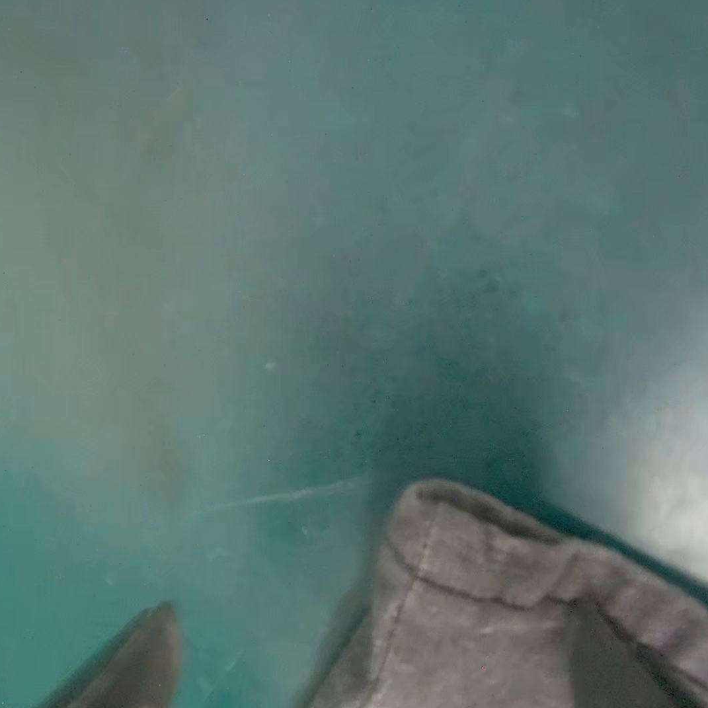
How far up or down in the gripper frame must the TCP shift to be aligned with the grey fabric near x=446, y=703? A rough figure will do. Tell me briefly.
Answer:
Estimate: 0.03 meters down.
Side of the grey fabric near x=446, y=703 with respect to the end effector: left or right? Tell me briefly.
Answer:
From what I can see, right.
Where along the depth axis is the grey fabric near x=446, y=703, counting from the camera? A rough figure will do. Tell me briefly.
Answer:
0.11 meters.
